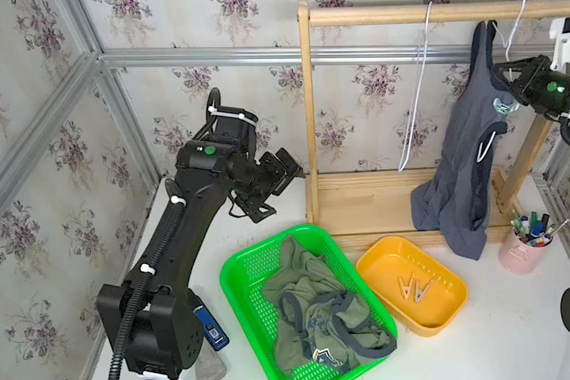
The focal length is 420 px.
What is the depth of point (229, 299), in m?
0.867
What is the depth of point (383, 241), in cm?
101.1
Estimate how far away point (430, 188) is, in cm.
114.8
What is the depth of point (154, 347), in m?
0.504
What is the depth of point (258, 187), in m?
0.710
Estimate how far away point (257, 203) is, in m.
0.753
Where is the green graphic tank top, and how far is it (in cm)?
(318, 321), 83.5 cm
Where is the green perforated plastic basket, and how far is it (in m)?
(244, 278), 0.981 m
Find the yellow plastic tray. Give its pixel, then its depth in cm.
(414, 289), 97.9 cm
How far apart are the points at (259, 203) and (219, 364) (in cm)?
35.4
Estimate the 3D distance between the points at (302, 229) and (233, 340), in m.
0.289
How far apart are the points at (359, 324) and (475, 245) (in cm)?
35.2
